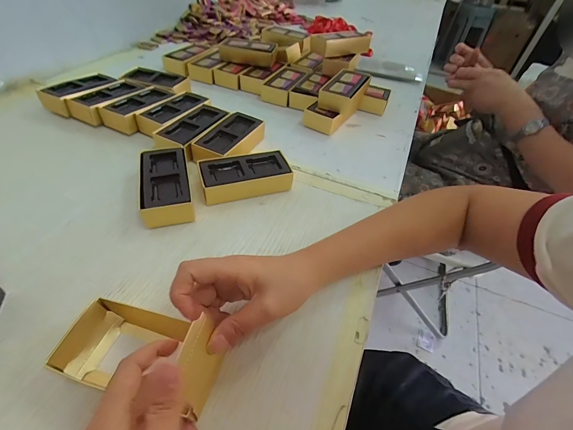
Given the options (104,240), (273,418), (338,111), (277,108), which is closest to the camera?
(273,418)

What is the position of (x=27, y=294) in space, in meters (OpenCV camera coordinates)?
(-0.245, 0.075, 0.285)

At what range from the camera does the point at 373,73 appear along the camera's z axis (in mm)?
715

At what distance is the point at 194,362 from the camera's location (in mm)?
212

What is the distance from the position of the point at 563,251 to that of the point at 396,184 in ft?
0.718

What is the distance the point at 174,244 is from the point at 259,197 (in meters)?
0.120

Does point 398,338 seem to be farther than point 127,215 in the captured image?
Yes

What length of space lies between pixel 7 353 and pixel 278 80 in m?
0.554

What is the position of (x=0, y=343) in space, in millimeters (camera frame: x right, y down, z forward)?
(-240, 108, 252)

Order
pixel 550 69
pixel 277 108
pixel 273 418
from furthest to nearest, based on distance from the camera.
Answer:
pixel 550 69 → pixel 277 108 → pixel 273 418

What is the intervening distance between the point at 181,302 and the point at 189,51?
2.072 feet

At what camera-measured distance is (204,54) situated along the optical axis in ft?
2.117

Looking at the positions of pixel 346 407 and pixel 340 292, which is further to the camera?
pixel 340 292

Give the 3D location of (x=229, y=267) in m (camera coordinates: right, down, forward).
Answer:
(-0.043, 0.039, 0.225)

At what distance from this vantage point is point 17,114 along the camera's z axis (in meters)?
0.508

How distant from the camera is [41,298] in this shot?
11.19 inches

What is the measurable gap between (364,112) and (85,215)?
49.0 cm

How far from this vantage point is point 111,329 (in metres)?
0.261

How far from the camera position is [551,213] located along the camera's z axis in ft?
0.803

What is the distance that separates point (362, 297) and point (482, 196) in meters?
0.162

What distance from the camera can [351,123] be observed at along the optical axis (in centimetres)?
55.0

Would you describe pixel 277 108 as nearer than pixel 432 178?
Yes

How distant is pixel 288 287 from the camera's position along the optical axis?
0.234m
